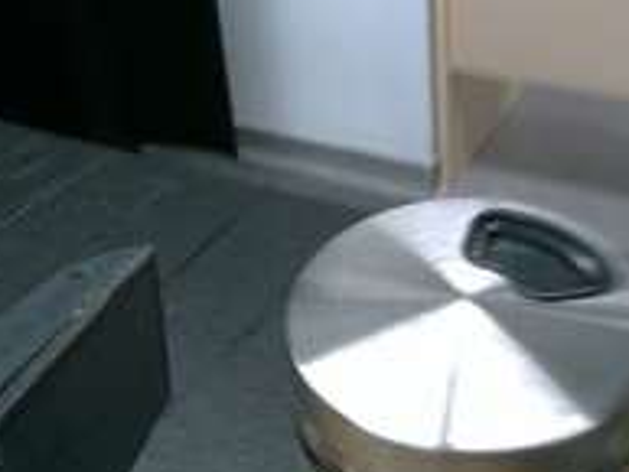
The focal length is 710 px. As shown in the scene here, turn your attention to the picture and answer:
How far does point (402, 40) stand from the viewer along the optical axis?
1.811 m

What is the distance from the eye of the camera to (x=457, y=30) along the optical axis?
172.9 centimetres

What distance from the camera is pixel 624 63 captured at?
1.559 metres

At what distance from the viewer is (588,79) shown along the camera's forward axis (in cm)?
162.5
